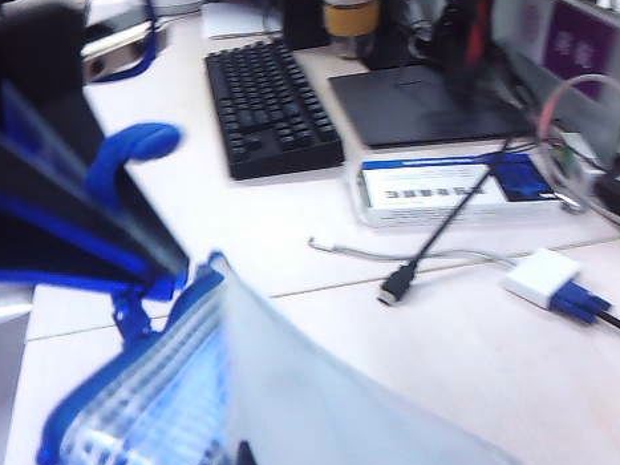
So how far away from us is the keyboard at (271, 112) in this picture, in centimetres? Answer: 74.2 centimetres, roughly.
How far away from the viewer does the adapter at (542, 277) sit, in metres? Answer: It's about 0.520 metres away.
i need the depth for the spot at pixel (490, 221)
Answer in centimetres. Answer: I'd say 60.0 centimetres.
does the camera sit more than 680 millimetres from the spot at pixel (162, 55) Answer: yes
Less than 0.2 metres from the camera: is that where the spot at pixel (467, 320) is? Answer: no
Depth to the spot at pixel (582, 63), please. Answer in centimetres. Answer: 66.3 centimetres, roughly.
